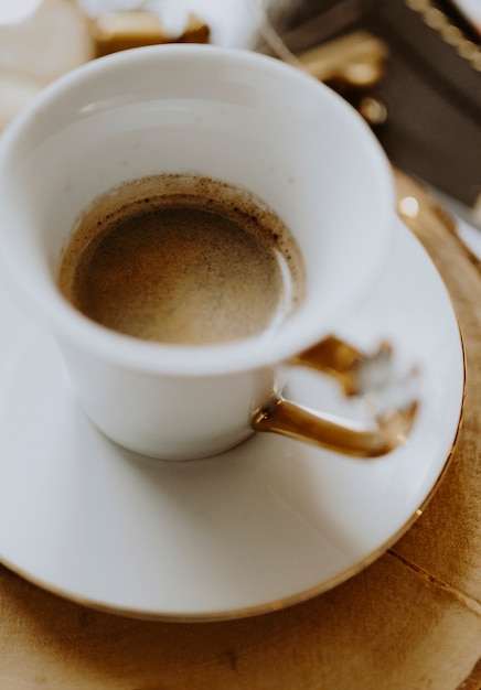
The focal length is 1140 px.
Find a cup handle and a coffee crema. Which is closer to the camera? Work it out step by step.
Cup handle: at (353, 385), depth ≈ 17.9 cm
Coffee crema: at (182, 262), depth ≈ 21.9 cm
Comparison: 17.9 < 21.9
Closer: cup handle
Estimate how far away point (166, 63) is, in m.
0.19
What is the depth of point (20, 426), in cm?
20.3
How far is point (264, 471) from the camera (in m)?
0.20
